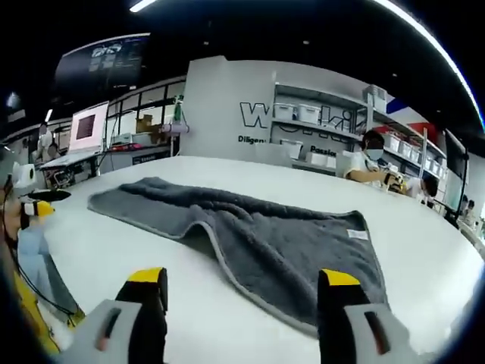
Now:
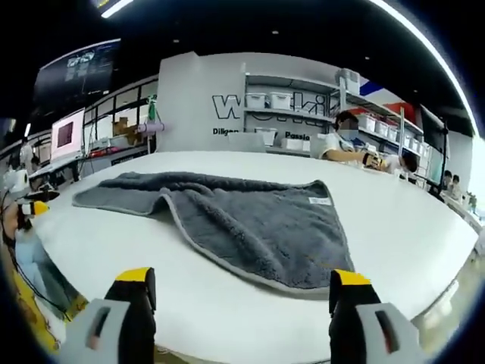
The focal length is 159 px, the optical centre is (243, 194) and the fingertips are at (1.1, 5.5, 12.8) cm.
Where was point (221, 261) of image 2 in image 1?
[271, 308]
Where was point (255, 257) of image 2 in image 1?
[307, 305]
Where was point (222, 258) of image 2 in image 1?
[272, 306]
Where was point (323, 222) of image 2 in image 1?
[363, 261]
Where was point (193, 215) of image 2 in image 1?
[233, 247]
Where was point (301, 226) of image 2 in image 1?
[343, 265]
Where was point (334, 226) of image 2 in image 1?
[373, 265]
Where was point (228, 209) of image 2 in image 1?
[271, 241]
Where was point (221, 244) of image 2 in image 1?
[270, 288]
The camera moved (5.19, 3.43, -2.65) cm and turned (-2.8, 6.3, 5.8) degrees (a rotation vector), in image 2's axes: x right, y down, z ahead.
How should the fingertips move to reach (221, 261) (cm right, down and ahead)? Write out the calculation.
Same point in image 1: (271, 308)
Lens distortion: too large to triangulate
Estimated depth: about 17.4 cm
Right of the camera: about -2.6 cm
Down from the camera: about 7.9 cm
From the fingertips = (right, down, depth) - fingertips = (-2.6, 7.9, 17.4) - (1.1, 5.5, 12.8) = (-3.7, 2.4, 4.6) cm
Between the fingers? no
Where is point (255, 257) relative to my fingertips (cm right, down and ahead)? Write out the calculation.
Same point in image 1: (307, 305)
Lens distortion: too large to triangulate
Estimated depth: about 16.8 cm
Right of the camera: about 1.3 cm
Down from the camera: about 7.1 cm
From the fingertips = (right, down, depth) - fingertips = (1.3, 7.1, 16.8) - (1.1, 5.5, 12.8) = (0.2, 1.6, 4.0) cm
Between the fingers? no
